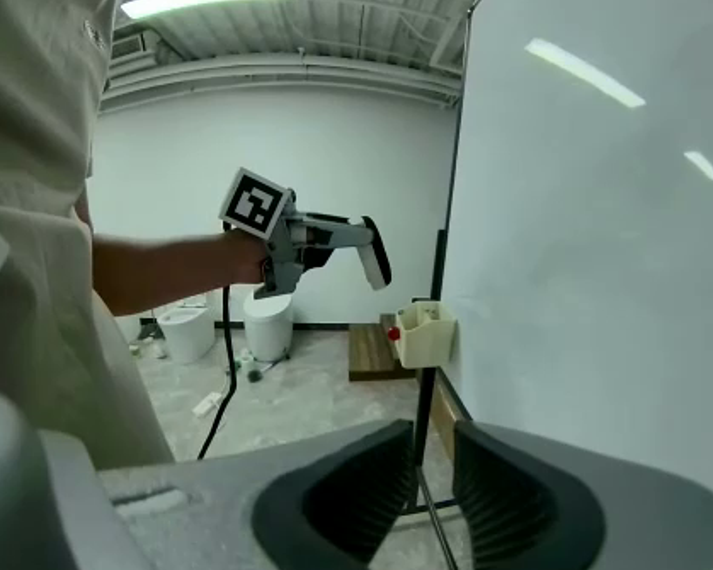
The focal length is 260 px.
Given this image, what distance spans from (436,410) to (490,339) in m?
1.29

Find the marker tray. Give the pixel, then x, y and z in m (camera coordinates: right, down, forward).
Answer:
(426, 337), at (0.129, 0.101, 0.465)

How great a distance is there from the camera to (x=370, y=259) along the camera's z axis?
0.38 meters

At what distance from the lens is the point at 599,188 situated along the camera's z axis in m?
0.15

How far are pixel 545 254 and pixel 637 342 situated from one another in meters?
0.14

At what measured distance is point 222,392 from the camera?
1754 millimetres

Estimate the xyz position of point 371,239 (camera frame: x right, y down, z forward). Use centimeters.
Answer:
(2.0, -6.5, 36.4)

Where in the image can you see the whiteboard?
(703,199)

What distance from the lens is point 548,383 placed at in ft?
0.68

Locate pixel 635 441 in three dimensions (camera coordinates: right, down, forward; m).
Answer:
(0.196, 0.119, 0.096)

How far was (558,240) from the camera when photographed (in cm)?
20.4

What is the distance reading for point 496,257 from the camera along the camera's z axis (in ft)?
1.09

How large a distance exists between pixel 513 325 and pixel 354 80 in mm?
2819

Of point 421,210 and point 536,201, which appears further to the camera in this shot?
point 421,210

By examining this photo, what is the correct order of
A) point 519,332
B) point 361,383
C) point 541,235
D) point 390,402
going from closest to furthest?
point 541,235, point 519,332, point 390,402, point 361,383

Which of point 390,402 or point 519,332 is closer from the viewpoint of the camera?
point 519,332

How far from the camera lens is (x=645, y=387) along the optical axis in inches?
3.88

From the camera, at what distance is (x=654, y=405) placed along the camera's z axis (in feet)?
0.29

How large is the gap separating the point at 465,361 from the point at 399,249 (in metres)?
2.38
